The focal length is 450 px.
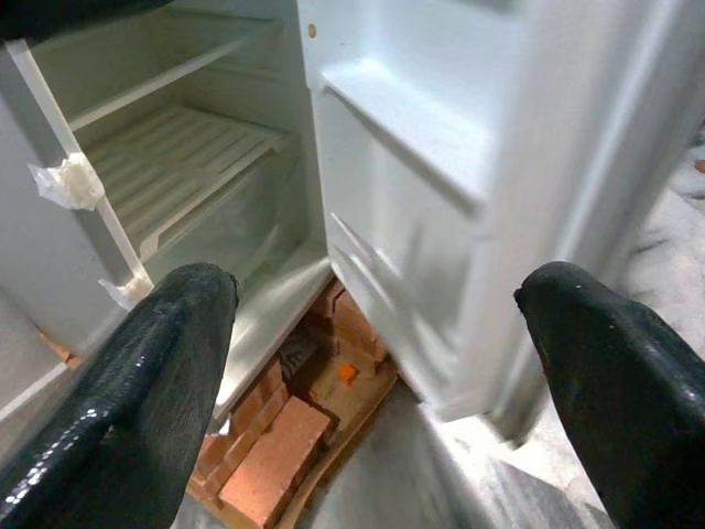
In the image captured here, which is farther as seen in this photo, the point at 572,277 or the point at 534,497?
the point at 534,497

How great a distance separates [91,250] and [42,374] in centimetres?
63.5

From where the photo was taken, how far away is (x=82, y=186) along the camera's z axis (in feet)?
1.134

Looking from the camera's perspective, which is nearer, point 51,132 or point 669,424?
point 669,424

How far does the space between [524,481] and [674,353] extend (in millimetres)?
868

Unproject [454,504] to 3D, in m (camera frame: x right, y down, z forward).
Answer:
(0.178, 0.428, 0.778)

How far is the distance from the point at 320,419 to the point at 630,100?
73.3cm

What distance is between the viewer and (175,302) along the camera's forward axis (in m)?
0.074

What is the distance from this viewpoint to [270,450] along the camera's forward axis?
0.780 meters

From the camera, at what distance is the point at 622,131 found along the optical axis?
0.233 meters

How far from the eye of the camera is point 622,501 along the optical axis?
2.80 inches

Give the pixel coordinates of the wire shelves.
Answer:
(177,154)

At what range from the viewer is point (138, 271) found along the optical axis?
42.1 cm

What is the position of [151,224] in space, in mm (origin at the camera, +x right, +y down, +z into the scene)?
(-247, -44, 545)

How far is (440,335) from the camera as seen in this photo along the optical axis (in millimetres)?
409

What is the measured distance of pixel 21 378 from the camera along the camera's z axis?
0.835m

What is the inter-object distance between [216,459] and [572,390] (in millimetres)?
718

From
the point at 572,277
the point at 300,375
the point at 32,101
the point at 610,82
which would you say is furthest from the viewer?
the point at 300,375
